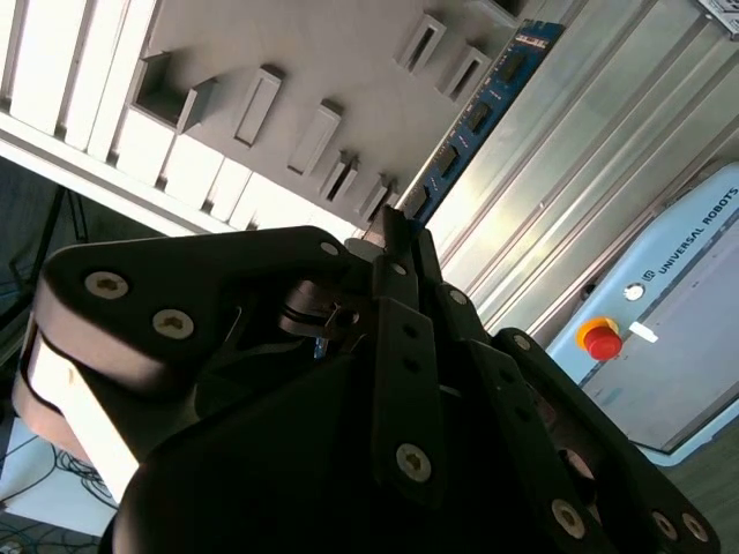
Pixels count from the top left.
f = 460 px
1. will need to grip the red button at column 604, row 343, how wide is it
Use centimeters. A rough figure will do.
Approx. 3 centimeters.
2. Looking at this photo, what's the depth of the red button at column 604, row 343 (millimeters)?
Approx. 382 millimeters.
